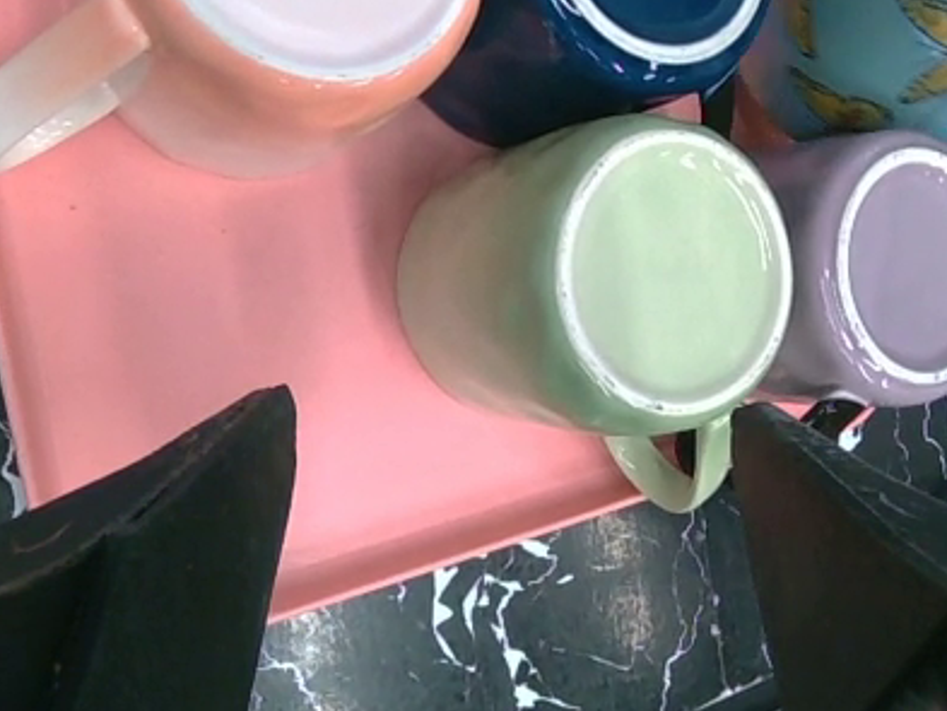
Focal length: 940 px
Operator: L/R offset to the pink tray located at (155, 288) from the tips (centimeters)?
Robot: Left by 10.2 centimeters
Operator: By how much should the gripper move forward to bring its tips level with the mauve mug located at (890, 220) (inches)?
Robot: 4.3 inches
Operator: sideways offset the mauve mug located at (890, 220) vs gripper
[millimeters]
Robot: Right by 105 millimeters
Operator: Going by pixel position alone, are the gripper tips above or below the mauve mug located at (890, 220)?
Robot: Below
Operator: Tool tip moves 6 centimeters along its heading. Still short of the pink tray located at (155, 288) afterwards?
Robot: Yes
